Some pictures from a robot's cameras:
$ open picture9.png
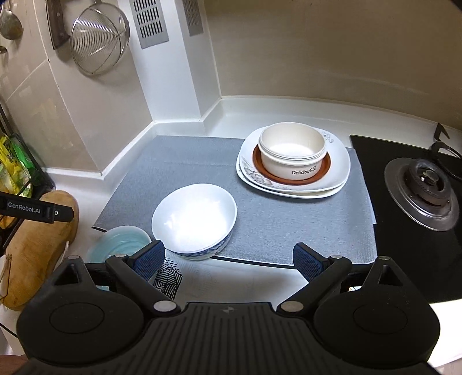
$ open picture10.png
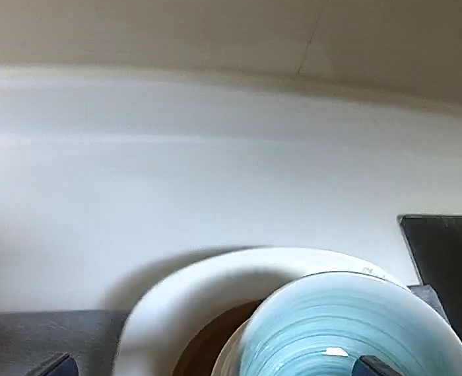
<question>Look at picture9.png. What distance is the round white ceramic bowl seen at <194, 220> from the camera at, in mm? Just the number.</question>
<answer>333</answer>
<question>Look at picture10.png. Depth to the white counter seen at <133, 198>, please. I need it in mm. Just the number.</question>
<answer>334</answer>
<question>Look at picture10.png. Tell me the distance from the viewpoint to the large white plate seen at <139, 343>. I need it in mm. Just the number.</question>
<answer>233</answer>
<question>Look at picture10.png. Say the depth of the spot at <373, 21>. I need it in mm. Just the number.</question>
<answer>335</answer>
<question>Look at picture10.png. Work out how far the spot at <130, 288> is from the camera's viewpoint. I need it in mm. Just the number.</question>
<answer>289</answer>
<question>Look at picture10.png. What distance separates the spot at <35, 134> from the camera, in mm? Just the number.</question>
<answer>344</answer>
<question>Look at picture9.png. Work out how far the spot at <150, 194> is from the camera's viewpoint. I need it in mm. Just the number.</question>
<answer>405</answer>
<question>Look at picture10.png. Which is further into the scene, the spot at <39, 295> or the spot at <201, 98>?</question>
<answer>spot at <201, 98></answer>
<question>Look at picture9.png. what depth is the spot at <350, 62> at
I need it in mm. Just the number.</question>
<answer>399</answer>
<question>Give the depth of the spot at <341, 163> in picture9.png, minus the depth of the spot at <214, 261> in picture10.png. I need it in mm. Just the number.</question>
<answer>76</answer>
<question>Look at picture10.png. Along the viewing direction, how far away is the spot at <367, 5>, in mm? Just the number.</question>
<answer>324</answer>
